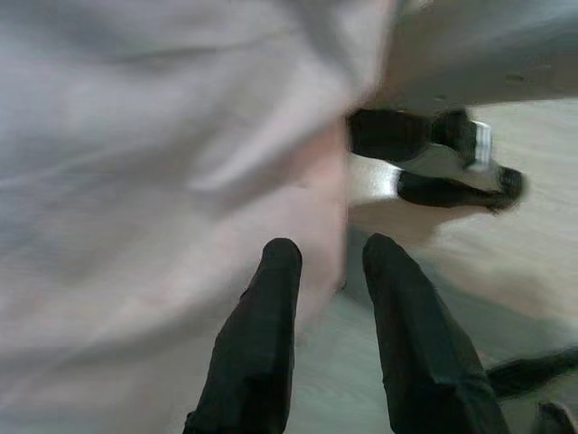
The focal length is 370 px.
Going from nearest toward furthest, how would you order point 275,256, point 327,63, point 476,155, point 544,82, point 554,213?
point 275,256
point 327,63
point 544,82
point 476,155
point 554,213

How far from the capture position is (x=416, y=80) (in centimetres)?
23.3

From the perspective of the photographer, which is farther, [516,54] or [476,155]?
[476,155]

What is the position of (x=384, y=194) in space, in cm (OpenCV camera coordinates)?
(14.9, -3.6, 59.8)

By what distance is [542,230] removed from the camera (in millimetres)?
561

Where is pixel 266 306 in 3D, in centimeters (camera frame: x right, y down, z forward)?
(-0.5, 1.8, 7.3)

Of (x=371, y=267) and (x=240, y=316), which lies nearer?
(x=240, y=316)

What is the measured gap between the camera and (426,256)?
585 millimetres

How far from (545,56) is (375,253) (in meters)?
0.179

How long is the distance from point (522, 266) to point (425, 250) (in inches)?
5.65

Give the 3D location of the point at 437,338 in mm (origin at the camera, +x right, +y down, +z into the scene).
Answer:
(26, 21, 65)

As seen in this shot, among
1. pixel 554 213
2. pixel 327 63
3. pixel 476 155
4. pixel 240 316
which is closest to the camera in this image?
pixel 240 316

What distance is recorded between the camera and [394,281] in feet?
0.258

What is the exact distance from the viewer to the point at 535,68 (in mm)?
203

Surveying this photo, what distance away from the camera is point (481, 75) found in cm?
21.7

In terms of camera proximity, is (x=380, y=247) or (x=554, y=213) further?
(x=554, y=213)

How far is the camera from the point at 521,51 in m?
0.196

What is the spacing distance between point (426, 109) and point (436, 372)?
23.9 centimetres

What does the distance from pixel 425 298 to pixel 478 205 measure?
22.77 inches

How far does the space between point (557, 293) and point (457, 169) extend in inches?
11.91

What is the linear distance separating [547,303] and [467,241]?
143 millimetres

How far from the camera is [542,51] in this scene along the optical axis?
192 mm

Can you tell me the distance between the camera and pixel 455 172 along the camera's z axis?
0.427m
